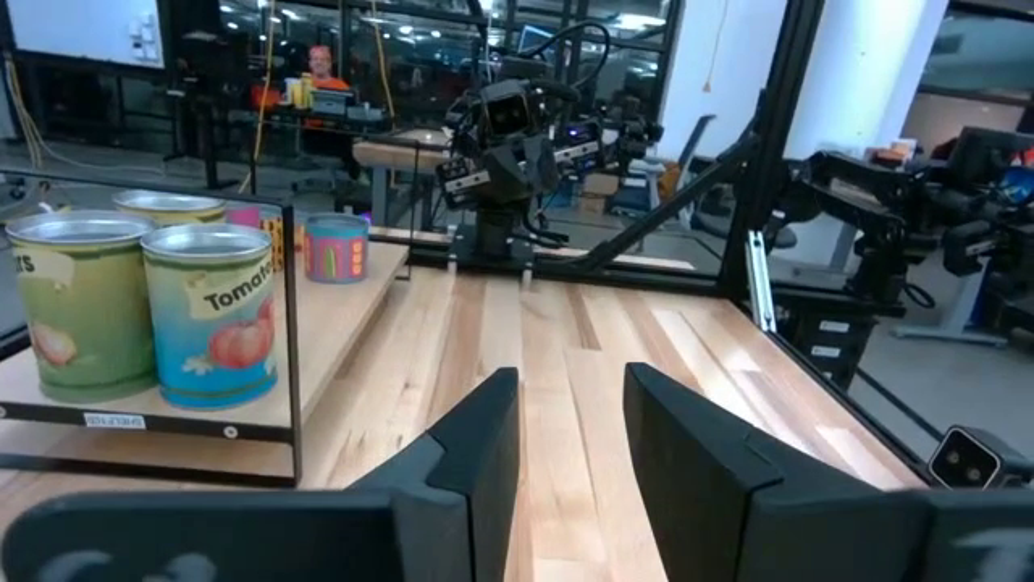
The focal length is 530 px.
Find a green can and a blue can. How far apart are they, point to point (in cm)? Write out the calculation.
Green can: pixel (76, 248), depth ≈ 27.8 cm
Blue can: pixel (205, 259), depth ≈ 28.4 cm
Offset across the image ≈ 6.7 cm
Depth offset = 28.4 - 27.8 = 0.6 cm
Straight-line distance = √(offset across the image² + depth offset²) = √(6.7² + 0.6²) = 6.7 cm
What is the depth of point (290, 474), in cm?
32.8
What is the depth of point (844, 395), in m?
0.540
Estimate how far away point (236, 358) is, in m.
0.311
